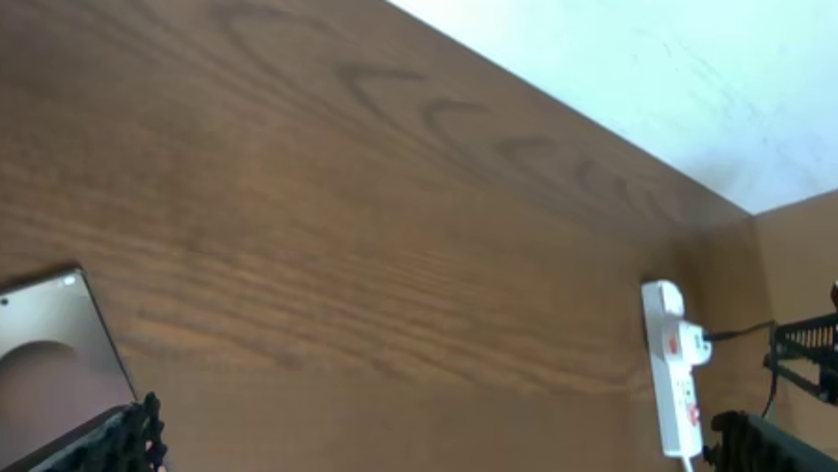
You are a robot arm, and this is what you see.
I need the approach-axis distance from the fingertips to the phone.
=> Approximately 0.168 m.
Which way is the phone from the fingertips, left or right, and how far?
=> Close to 0.214 m to the left.
